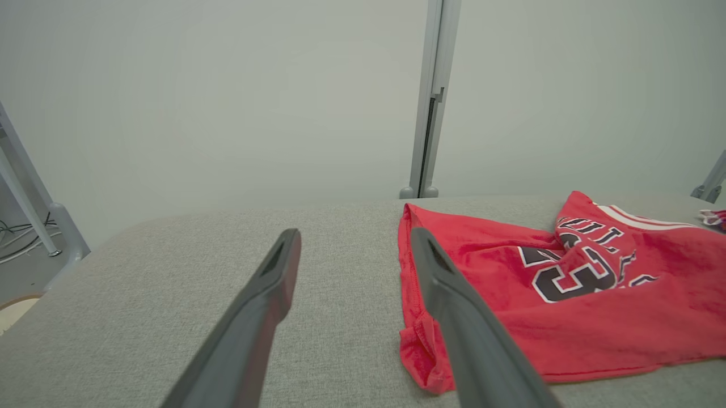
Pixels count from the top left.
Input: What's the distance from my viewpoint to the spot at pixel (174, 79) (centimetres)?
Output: 60.2 cm
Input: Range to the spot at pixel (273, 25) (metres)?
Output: 0.576 m
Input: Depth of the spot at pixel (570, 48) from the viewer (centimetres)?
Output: 64.7 cm
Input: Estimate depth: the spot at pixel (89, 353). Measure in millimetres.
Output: 217 mm
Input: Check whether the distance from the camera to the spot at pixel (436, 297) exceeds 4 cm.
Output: Yep
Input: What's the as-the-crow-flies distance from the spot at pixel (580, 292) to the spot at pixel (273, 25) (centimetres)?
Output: 69.6 cm
